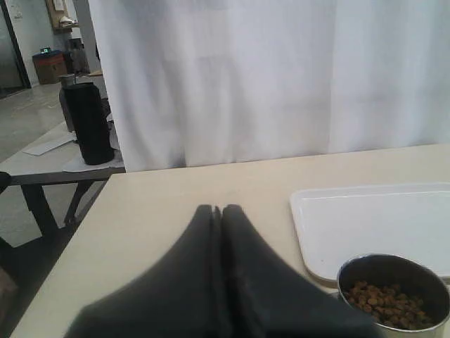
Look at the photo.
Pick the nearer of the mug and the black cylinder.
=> the mug
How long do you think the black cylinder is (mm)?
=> approx. 202 mm
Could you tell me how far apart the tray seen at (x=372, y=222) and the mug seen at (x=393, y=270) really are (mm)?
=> approx. 173 mm
